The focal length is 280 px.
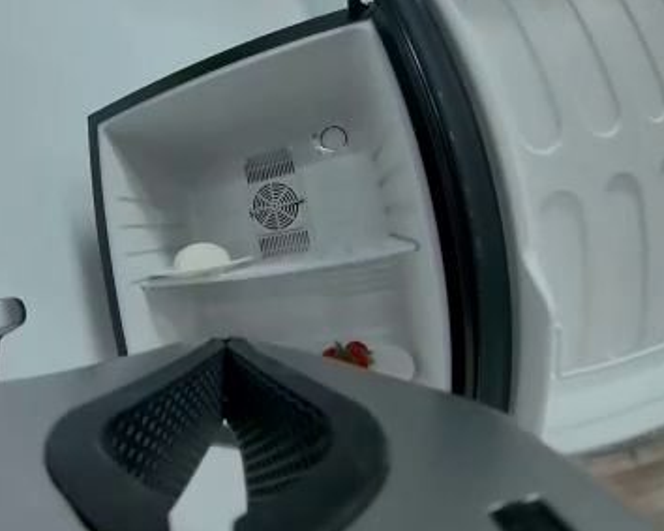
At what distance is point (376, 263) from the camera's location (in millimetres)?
493

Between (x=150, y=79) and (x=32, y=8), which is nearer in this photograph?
(x=32, y=8)

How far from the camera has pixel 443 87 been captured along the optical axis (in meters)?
0.200

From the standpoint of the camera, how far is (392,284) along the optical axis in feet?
1.625

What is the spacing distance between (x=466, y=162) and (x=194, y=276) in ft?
1.058

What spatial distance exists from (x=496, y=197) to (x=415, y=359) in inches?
9.56

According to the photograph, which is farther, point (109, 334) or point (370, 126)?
point (109, 334)

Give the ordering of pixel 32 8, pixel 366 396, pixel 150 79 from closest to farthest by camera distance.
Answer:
pixel 366 396 < pixel 32 8 < pixel 150 79

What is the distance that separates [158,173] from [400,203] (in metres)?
0.380

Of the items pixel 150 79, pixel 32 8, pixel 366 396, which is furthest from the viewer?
pixel 150 79

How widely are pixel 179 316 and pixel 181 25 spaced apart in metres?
0.933

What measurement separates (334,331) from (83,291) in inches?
18.39

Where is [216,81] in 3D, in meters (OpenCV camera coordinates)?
(-0.123, -0.213, 0.264)

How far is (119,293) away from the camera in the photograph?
30.3 centimetres

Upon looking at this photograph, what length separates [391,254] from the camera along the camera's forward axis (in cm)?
31.8

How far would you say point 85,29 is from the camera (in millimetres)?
334

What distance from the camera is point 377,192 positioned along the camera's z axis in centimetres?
45.7

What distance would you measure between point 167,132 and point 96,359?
447 mm

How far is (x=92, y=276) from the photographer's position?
0.412 meters

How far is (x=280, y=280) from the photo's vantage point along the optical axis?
0.506 meters

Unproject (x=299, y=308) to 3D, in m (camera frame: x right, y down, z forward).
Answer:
(-0.056, 0.077, 0.512)

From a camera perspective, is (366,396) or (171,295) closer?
(366,396)

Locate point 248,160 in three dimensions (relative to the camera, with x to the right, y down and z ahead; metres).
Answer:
(-0.144, -0.188, 0.470)
